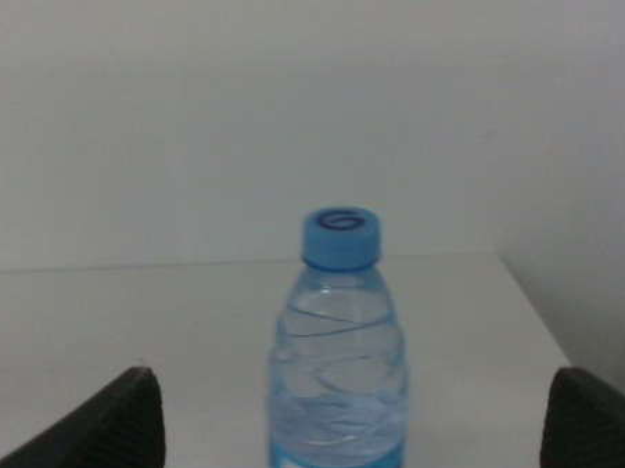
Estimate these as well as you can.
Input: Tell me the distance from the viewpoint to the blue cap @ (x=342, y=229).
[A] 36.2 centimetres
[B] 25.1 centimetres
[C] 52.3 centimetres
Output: B
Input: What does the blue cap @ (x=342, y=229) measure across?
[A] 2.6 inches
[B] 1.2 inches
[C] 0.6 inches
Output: B
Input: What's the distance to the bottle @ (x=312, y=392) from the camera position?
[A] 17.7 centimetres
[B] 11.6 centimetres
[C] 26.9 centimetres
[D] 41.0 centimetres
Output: C
